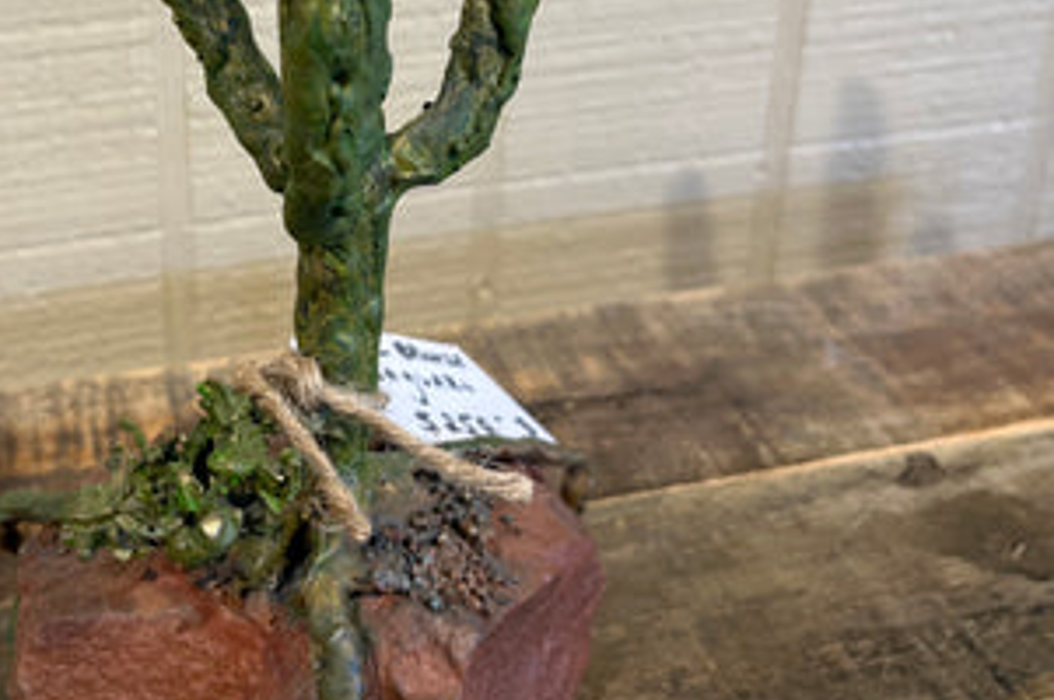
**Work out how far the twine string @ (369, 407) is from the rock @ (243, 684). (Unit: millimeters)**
About 49mm.

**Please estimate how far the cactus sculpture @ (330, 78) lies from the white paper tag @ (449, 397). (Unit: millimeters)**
About 107mm.

